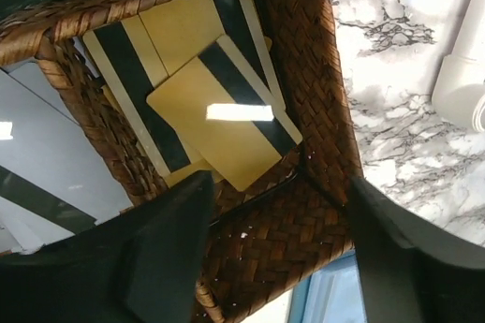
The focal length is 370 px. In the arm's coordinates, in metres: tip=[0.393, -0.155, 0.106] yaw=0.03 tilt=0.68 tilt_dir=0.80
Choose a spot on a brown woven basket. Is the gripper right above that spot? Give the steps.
Brown woven basket: at (276, 231)
Where the gripper would land: (216, 125)
Offset right in the image ~ 0.022 m
Offset up in the image ~ -0.065 m
Image right, in the arm's axes = (cos(yaw), sin(yaw)) = (cos(0.03), sin(0.03)) = (1.000, 0.030)
Image up, in the arm's axes = (-sin(yaw), cos(yaw)) = (-0.030, 1.000)
Move = offset right * image right + offset up * image up = 0.022 * (1.000, 0.030) + (-0.065) * (-0.030, 1.000) = (0.024, -0.064) m
Target = tip + move = (0.393, -0.155) + (0.024, -0.064) = (0.417, -0.219) m
Length of the move = sqrt(0.024**2 + (-0.064)**2) = 0.068 m
Lined up (within 0.02 m)? 0.068 >= 0.02, so no
